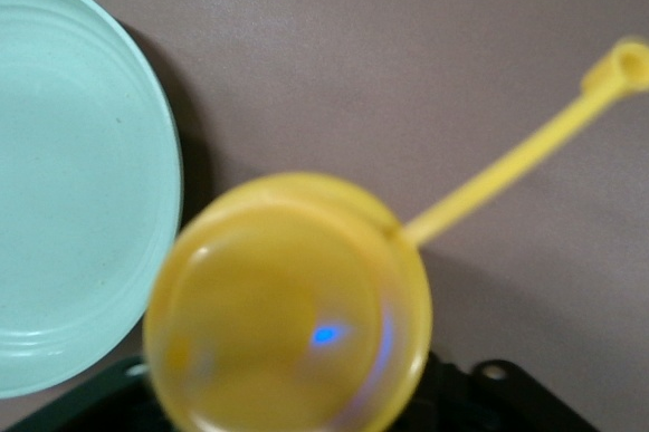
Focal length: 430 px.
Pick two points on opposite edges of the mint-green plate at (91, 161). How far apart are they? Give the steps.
Real size ≈ 16.1 cm
Edge pixels: (90, 0), (90, 365)
Size in pixels = 365 - 0 = 365 px
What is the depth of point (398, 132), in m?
0.205
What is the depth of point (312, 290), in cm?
10.2
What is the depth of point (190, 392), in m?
0.091
